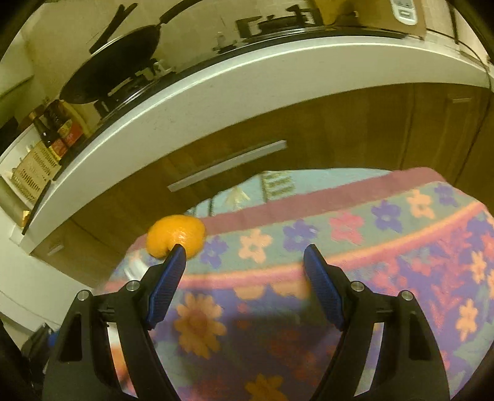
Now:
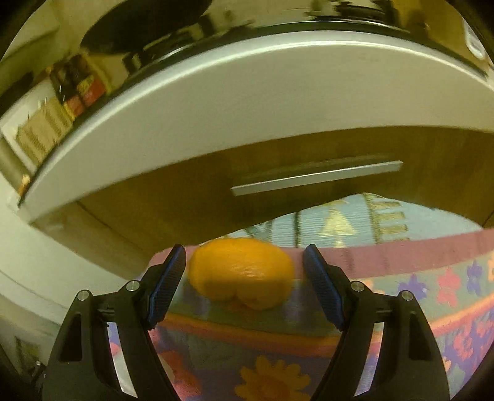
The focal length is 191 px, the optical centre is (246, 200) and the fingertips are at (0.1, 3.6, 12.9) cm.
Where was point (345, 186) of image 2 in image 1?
[244, 169]
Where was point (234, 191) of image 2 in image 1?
[170, 188]
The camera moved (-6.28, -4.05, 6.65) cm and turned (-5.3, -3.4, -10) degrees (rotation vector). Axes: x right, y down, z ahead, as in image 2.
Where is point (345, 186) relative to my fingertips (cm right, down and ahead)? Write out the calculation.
Match in image 1: (244, 169)
Lens distortion: too large to triangulate
Estimated depth ≈ 14.1 cm
Right of the camera ≈ 8.0 cm
Down from the camera ≈ -1.2 cm
From the fingertips = (right, down, depth) − fingertips = (8.0, -1.2, 14.1) − (0.1, 3.6, 12.9) = (7.9, -4.8, 1.2) cm
Between the fingers? no
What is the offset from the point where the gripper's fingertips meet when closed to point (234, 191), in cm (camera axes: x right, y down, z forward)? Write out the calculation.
Match in image 1: (170, 188)
Lens distortion: too large to triangulate
Estimated depth ≈ 15.0 cm
Right of the camera = (x − centre x) × depth ÷ focal length = (234 − 246) × 15.0 ÷ 191 = -0.9 cm
Down from the camera = (y − centre y) × depth ÷ focal length = (191 − 200) × 15.0 ÷ 191 = -0.7 cm
From the fingertips = (right, down, depth) − fingertips = (-0.9, -0.7, 15.0) − (0.1, 3.6, 12.9) = (-1.0, -4.3, 2.1) cm
Between the fingers? no
